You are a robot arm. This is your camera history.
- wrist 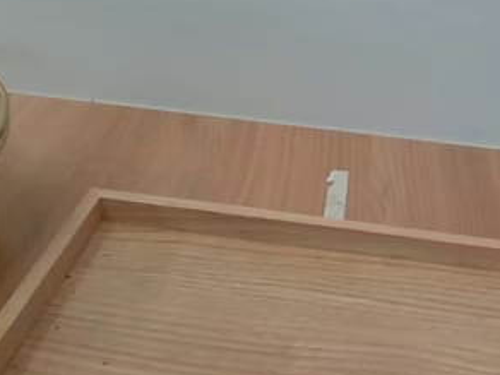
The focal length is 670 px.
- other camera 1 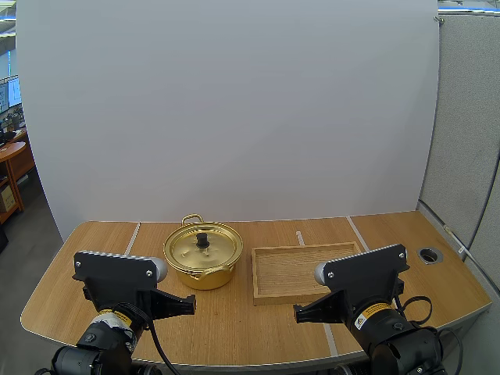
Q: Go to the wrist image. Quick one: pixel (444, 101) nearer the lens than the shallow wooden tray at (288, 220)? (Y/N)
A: N
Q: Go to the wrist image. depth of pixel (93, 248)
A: 347 millimetres
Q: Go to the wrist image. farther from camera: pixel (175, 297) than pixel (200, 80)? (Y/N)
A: N
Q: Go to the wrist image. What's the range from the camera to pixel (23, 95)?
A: 520 millimetres
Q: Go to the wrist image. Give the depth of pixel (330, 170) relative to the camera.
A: 437 millimetres
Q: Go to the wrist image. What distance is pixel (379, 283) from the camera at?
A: 327 millimetres
